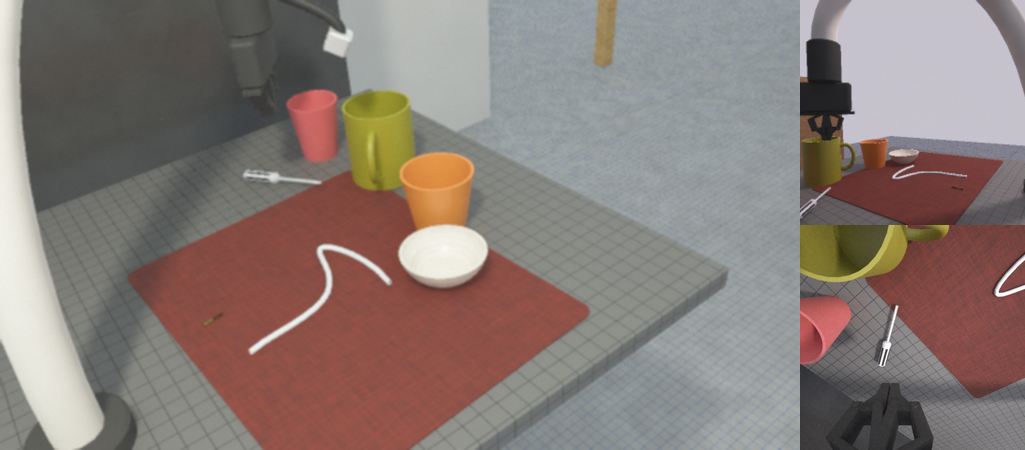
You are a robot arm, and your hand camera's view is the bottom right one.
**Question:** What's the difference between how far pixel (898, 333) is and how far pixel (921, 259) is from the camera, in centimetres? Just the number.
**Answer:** 5.5

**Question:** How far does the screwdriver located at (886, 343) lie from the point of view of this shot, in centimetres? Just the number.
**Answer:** 21.7

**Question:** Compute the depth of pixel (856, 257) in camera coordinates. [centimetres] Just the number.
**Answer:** 16.7

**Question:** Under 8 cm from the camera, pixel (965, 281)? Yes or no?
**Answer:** No

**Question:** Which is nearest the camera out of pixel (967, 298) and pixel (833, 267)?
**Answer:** pixel (833, 267)

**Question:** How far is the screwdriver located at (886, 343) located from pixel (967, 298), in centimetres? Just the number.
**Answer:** 14.4

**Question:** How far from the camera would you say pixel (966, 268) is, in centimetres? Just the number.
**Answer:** 17.3

